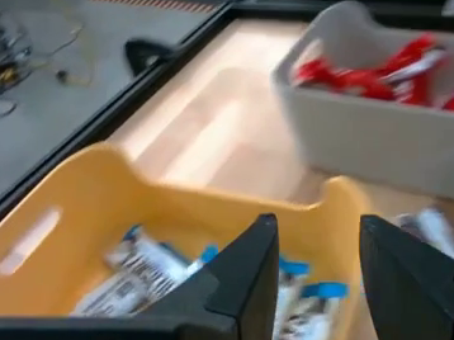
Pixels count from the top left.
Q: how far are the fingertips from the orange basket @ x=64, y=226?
22 cm

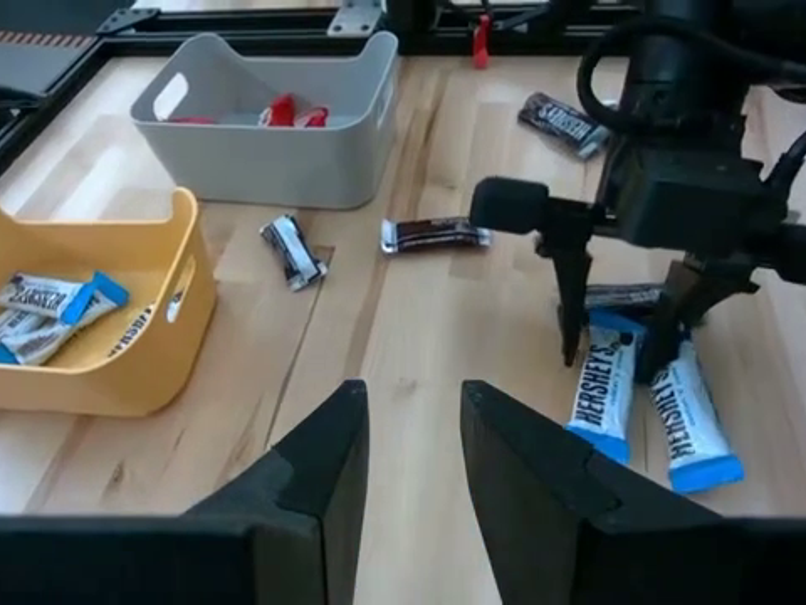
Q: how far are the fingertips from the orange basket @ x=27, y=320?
37 cm

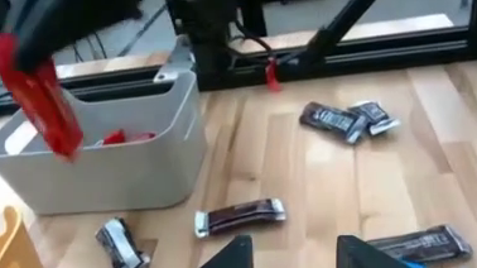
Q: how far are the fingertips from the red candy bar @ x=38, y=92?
21 cm

